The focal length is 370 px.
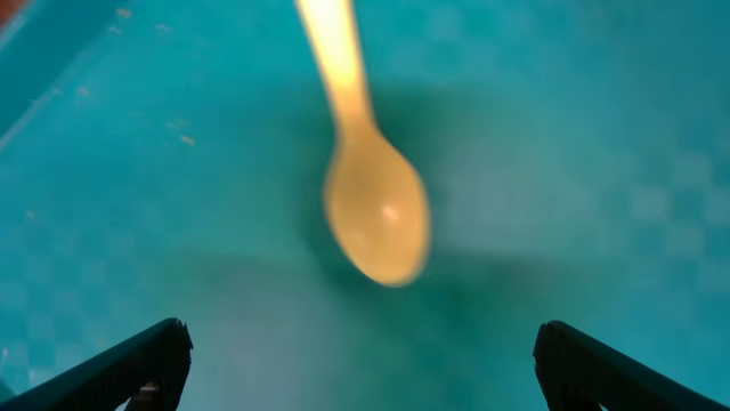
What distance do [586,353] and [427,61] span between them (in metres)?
0.107

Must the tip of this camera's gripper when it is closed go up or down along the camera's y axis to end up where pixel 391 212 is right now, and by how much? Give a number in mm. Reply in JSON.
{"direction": "up", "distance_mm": 32}

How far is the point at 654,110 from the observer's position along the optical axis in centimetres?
13.2

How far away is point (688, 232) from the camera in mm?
134

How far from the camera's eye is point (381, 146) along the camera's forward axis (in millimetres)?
135

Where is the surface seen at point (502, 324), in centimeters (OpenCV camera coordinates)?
(5.4, 4.7, 14.2)

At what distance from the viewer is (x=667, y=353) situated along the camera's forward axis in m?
0.138

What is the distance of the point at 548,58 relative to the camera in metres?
0.134

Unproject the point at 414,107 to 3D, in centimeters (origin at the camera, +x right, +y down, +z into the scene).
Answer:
(2.0, -3.6, 13.9)

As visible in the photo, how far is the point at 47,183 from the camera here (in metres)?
0.154

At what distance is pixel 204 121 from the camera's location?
14.7 cm

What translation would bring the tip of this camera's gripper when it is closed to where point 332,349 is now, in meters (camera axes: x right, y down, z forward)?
(-0.012, 0.024, 0.054)

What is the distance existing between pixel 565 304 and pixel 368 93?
0.359ft

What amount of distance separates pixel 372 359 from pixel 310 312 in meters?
0.031

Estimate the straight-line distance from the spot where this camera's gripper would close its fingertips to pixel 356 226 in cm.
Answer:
4.7

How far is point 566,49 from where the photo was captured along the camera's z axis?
0.133 metres

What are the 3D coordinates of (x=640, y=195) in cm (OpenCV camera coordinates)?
(10.2, -0.3, 13.4)

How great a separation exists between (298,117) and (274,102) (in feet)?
0.036

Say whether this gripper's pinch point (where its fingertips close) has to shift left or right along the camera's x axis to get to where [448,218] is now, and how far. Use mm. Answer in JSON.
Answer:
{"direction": "right", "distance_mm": 33}

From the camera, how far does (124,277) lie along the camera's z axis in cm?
15.5

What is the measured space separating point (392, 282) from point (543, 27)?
10.9 cm

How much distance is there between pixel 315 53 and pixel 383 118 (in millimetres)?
36
